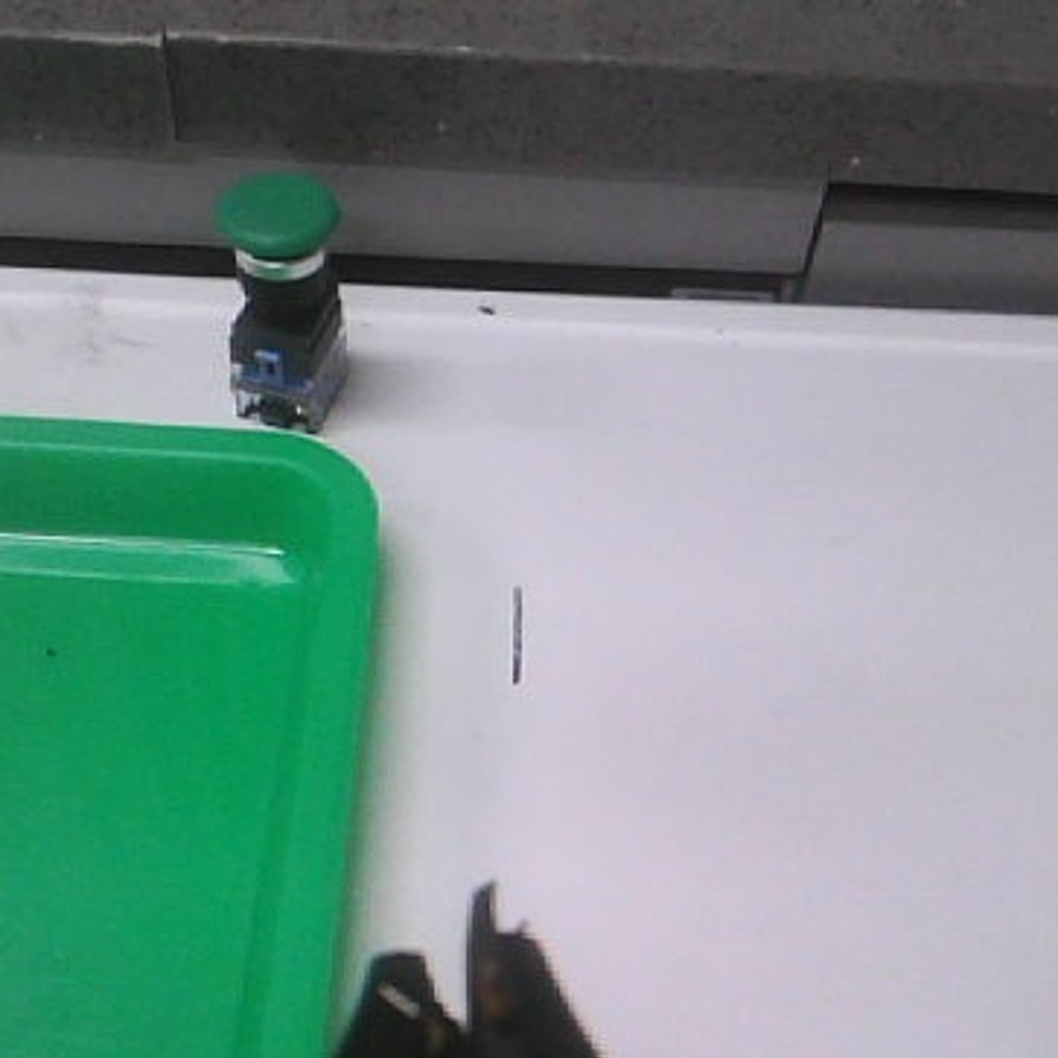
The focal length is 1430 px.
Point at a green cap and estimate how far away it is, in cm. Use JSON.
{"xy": [278, 217], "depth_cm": 43.8}
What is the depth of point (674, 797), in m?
0.399
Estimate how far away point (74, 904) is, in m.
0.370
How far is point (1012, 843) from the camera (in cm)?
39.2
